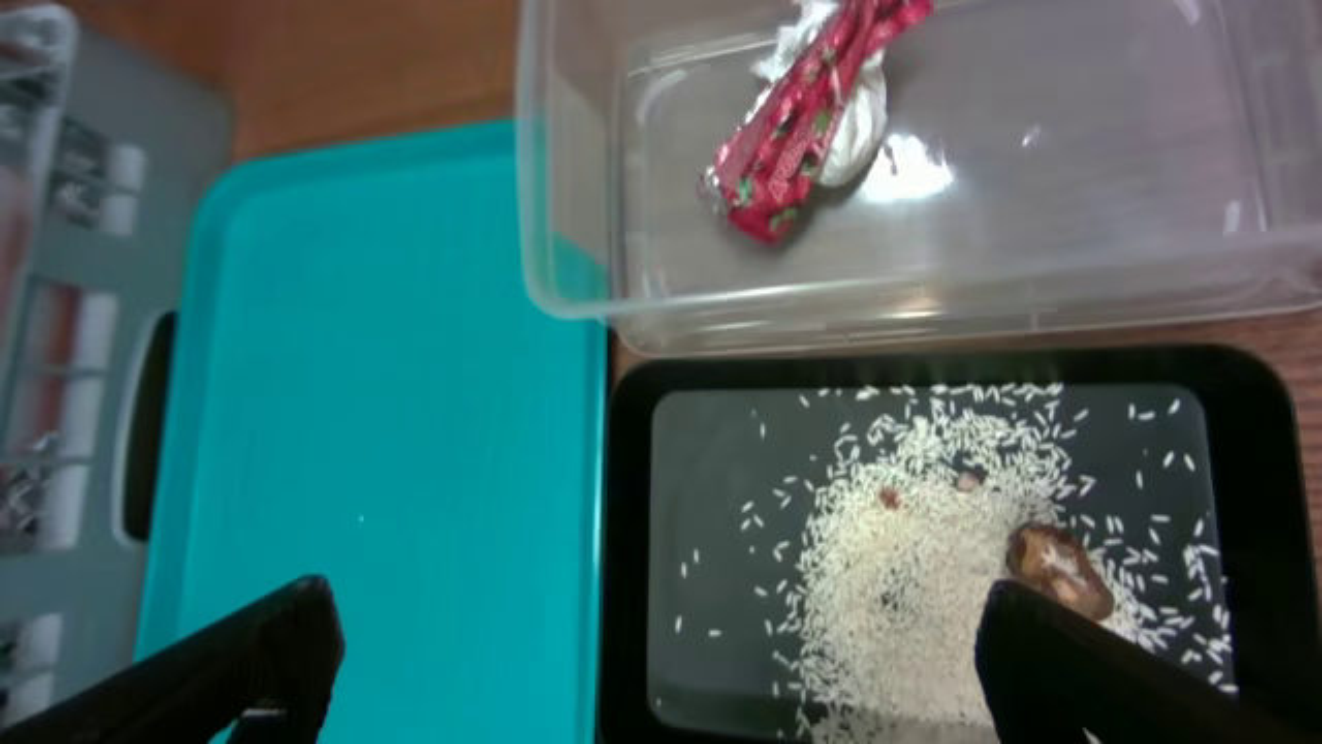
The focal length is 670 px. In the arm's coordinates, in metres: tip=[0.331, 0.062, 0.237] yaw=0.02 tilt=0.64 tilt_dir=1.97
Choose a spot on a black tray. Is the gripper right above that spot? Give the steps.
Black tray: pixel (695, 463)
Where the gripper would land: (789, 521)
Offset right in the image ≈ -0.046 m
Offset up in the image ≈ 0.028 m
Image right, in the arm's axes = (cos(yaw), sin(yaw)) = (cos(0.02), sin(0.02)) = (1.000, 0.020)
Image up, in the arm's axes = (-sin(yaw), cos(yaw)) = (-0.020, 1.000)
Move = offset right × image right + offset up × image up = -0.046 × (1.000, 0.020) + 0.028 × (-0.020, 1.000) = (-0.047, 0.027) m
Goal = tip + move = (0.331, 0.062) + (-0.047, 0.027) = (0.284, 0.089) m
Length of the move = √((-0.047)² + 0.027²) = 0.054 m
Lined up (within 0.02 m)? 0.054 ≥ 0.02, so no
